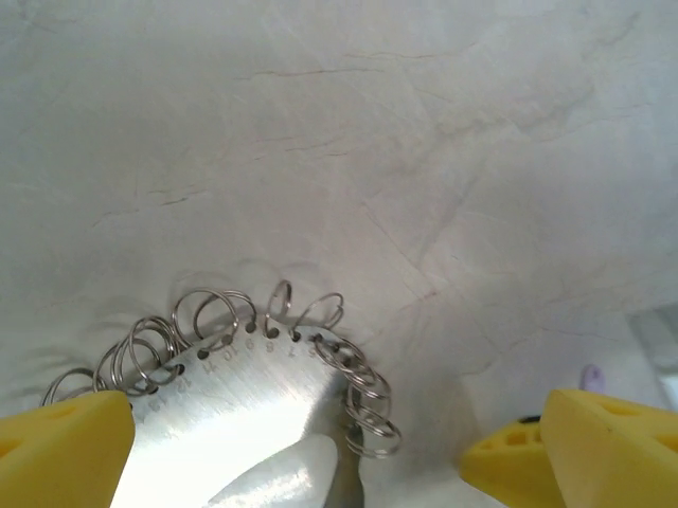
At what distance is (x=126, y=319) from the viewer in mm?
139

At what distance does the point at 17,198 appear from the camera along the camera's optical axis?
0.126 m

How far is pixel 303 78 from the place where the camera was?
17.6 cm

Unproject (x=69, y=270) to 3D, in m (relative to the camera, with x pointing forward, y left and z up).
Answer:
(0.132, 0.084, -0.005)

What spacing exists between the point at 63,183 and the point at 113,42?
52 millimetres

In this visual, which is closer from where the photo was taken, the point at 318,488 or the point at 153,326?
the point at 153,326

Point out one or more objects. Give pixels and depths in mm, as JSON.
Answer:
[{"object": "key", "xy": [591, 376], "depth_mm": 264}]

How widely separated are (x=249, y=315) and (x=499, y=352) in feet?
0.467

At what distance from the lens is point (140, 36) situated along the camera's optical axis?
5.73 inches

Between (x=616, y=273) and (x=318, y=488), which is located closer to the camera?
(x=318, y=488)

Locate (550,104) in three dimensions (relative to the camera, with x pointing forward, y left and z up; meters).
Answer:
(0.259, -0.136, 0.095)

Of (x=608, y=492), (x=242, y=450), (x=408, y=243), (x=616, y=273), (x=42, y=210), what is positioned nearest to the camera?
(x=608, y=492)

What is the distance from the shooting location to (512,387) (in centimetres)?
22.9

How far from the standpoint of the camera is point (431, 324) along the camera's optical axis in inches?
8.01

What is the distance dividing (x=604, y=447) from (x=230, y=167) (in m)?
0.140

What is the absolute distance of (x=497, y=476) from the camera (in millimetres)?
193

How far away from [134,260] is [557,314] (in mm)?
235

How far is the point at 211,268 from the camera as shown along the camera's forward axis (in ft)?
0.504
